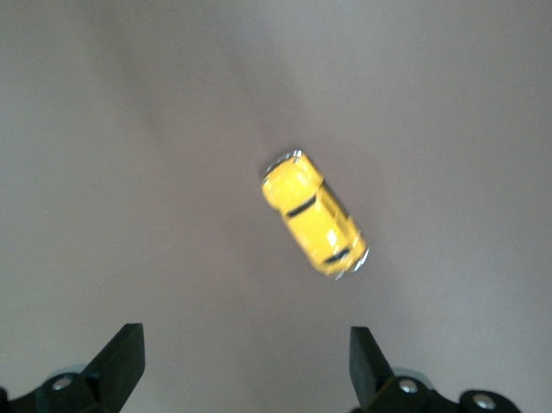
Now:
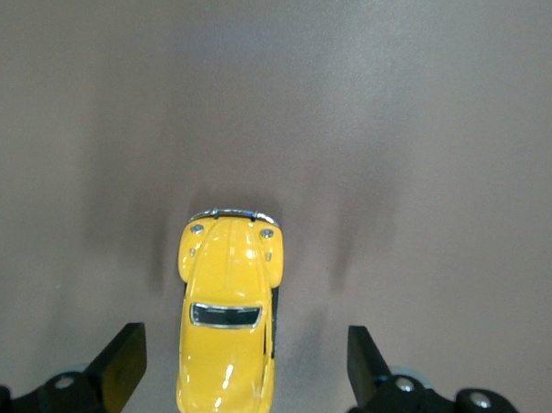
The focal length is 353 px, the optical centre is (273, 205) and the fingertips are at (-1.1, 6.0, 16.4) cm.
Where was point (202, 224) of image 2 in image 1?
[267, 177]
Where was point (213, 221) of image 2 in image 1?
[271, 173]
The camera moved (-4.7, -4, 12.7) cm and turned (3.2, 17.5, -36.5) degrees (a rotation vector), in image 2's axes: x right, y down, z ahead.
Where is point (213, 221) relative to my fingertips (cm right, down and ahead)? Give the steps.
In image 1: (271, 173)
Lens distortion: small
With the camera's turn undone = (271, 173) rotated by (-3.2, -17.5, 36.5) degrees = (182, 162)
Parallax in y = 162 - 221 = -59 px
Pixels from centre = 162 - 205 = -43 px
Depth = (focal length * move down - pixels from centre * move ahead) / parallax = (353 * (-4) - (-43) * 12.7) / (-59) = (-1412 - (-546.1)) / (-59) = -865.9 / (-59) = 14.7 cm
Right of the camera = (x - centre x) * depth / focal length = (213 - 273) * 14.7 / 353 = -2.5 cm
Down from the camera = (y - centre y) * depth / focal length = (221 - 205) * 14.7 / 353 = 0.7 cm
Offset = (right, down, depth) - fingertips = (-2.5, 0.7, 14.7) - (-1.1, 6.0, 16.4) = (-1.4, -5.3, -1.7) cm
Is that point where the fingertips would close? no
